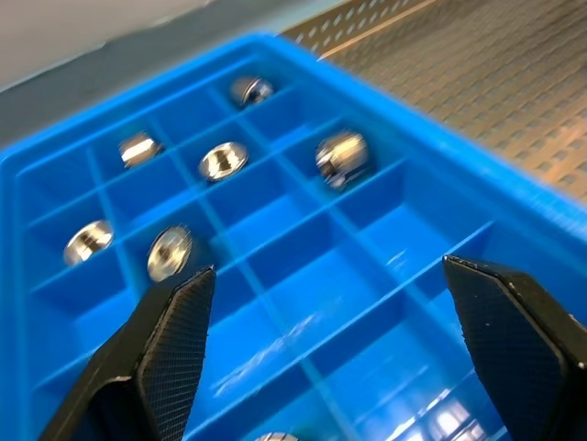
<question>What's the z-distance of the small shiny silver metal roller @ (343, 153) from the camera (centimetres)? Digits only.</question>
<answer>21.1</answer>
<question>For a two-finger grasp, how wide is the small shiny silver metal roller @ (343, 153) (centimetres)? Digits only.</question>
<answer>3.2</answer>
